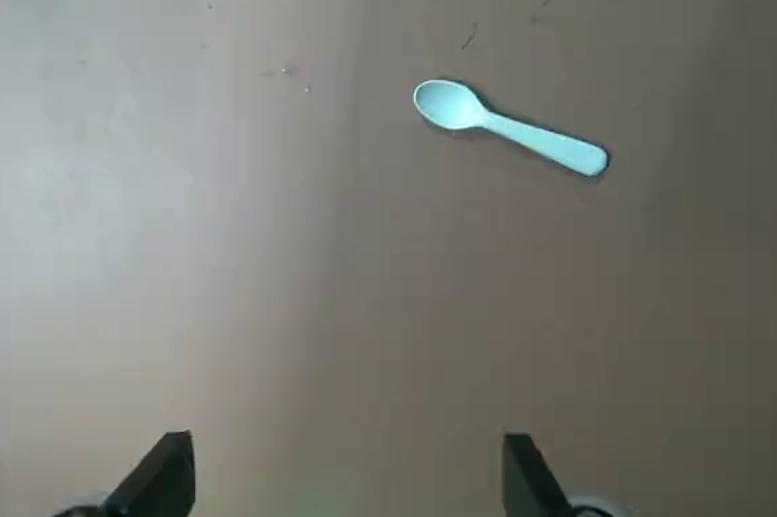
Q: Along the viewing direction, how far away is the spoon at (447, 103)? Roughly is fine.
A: approximately 397 mm
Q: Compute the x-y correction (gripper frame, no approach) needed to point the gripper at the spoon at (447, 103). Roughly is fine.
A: right by 58 mm, then up by 141 mm
